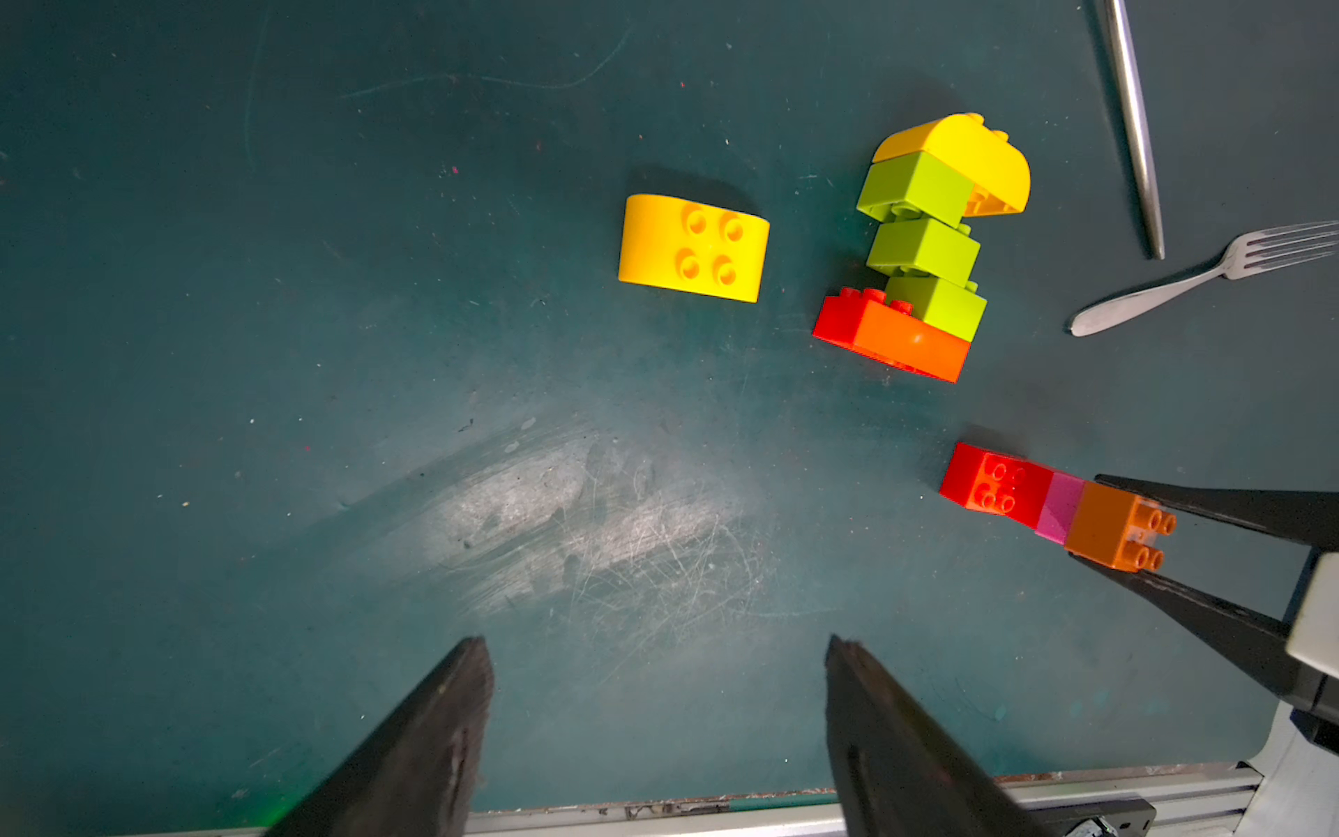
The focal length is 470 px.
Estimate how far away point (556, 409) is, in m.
0.204
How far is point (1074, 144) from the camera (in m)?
0.252
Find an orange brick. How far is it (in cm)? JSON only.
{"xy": [1117, 531], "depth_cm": 21.2}
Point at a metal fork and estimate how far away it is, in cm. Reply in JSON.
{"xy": [1204, 280], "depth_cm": 30.0}
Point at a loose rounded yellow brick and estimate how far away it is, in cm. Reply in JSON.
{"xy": [692, 245], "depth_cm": 18.4}
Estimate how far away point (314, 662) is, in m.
0.199
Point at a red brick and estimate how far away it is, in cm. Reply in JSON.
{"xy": [992, 483], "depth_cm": 26.7}
